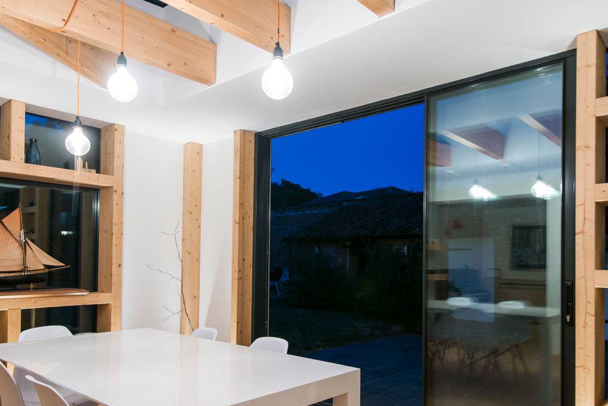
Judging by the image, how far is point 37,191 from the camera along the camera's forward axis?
484 cm

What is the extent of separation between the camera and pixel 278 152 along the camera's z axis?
5344mm

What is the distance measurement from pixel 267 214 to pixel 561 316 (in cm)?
294

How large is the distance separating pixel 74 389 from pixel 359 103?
10.0ft

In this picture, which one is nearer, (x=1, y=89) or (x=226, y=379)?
(x=226, y=379)

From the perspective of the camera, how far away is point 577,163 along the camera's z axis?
2.94m

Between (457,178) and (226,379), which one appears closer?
(226,379)

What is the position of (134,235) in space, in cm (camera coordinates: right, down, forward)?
(-168, 32, 538)

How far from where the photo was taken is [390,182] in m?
4.32

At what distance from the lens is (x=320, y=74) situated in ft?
12.2

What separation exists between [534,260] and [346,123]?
6.73 feet

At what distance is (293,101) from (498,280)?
2114mm

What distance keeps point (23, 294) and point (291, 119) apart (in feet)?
8.97

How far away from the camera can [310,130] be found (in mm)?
5015

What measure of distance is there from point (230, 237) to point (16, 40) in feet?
8.50

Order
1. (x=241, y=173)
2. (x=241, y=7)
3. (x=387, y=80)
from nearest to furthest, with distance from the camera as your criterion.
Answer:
(x=241, y=7)
(x=387, y=80)
(x=241, y=173)

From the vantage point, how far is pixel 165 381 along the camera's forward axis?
7.41 feet

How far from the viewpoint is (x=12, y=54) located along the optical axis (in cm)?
371

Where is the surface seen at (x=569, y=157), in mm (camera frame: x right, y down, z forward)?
(1597, -276, 3158)

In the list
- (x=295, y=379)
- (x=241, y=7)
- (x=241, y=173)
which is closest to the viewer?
(x=295, y=379)

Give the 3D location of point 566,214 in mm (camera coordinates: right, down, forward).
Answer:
(1569, 65, 3143)

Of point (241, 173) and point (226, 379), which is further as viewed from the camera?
point (241, 173)

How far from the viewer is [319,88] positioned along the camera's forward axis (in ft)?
13.2
